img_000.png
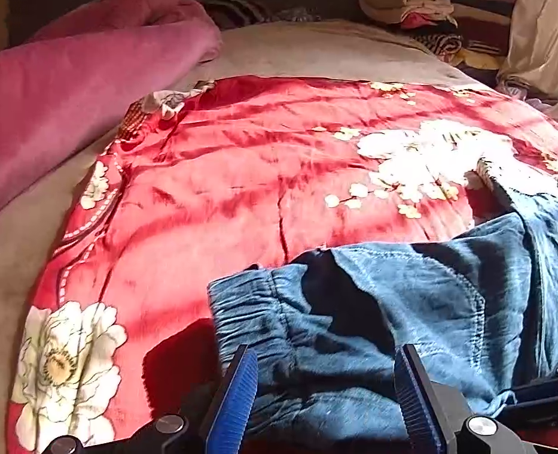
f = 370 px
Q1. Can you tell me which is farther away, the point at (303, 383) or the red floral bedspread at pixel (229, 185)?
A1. red floral bedspread at pixel (229, 185)

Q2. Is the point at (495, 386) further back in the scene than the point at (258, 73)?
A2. nope

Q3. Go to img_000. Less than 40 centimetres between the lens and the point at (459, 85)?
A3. nope

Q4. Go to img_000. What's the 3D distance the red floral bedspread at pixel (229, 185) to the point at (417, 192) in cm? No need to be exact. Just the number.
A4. 20

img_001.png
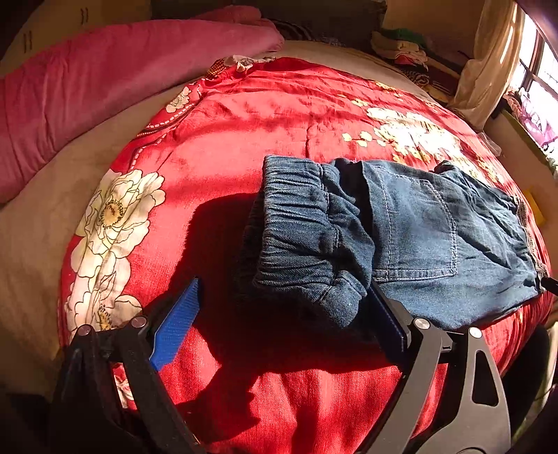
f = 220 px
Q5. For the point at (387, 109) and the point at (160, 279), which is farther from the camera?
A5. point at (387, 109)

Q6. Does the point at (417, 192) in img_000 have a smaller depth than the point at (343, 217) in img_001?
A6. nope

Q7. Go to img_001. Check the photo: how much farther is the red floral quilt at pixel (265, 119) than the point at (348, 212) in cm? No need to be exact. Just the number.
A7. 14

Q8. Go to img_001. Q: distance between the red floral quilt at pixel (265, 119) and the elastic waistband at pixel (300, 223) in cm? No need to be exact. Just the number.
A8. 20

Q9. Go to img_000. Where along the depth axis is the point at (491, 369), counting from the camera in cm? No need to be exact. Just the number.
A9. 20

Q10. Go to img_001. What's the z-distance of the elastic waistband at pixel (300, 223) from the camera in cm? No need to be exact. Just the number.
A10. 11

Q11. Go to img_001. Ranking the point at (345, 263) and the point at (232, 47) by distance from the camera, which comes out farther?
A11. point at (232, 47)

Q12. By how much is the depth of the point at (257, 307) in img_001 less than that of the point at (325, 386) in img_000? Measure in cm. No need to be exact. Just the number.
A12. 5

